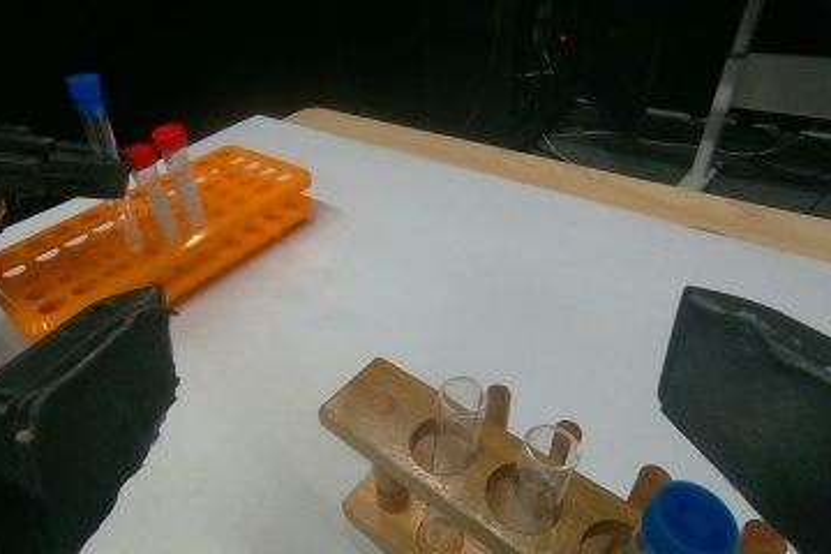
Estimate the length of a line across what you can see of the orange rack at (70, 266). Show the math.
True span ~ 23.9 cm
Edge pixels: (8, 313), (307, 173)
Span in pixels = sqrt((307 - 8)**2 + (313 - 173)**2) = 330 px
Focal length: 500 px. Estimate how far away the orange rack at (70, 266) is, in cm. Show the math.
Depth = focal length * true span / span in pixels = 500 * 23.9 / 330 = 36.2 cm
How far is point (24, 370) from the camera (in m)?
0.06
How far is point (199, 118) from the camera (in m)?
1.38
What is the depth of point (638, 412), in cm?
26.8
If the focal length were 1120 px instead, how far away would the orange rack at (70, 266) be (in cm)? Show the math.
Depth = focal length * true span / span in pixels = 1120 * 23.9 / 330 = 81.1 cm
